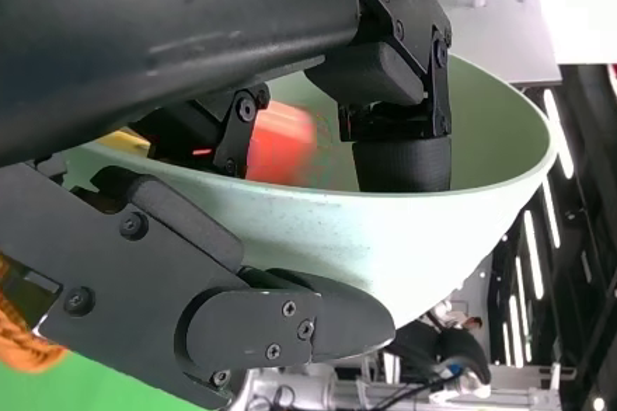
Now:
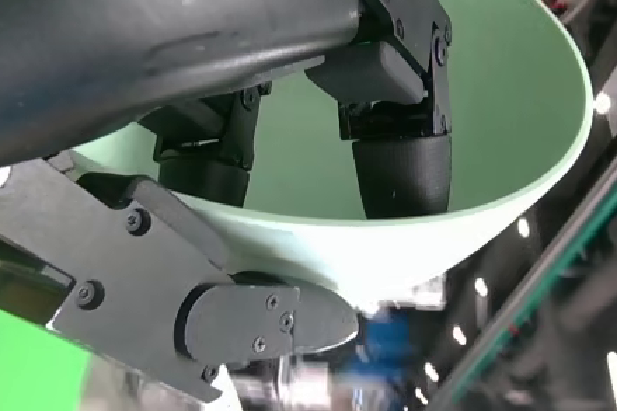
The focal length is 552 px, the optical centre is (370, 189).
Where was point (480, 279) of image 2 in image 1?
[598, 397]
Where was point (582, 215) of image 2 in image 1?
out of view
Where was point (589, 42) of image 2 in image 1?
out of view
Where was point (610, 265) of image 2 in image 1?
out of view
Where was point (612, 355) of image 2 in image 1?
out of view
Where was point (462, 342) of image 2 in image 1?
out of view
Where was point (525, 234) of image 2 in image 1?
out of view
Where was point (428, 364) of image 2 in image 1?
out of view
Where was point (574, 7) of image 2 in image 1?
out of view
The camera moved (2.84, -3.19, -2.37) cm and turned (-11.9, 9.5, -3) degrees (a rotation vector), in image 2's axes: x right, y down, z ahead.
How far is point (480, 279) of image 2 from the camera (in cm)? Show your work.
In image 1: (598, 397)
Lens distortion: small
With the camera's turn undone = (598, 397) rotated by (11.9, -9.5, 3) degrees = (481, 275)
Disparity in y = 275 - 279 = -4 px, too small to triangulate
Depth ≈ 662.1 cm
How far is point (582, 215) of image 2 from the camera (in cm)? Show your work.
In image 1: out of view, so can't triangulate
Depth ≈ 425.9 cm
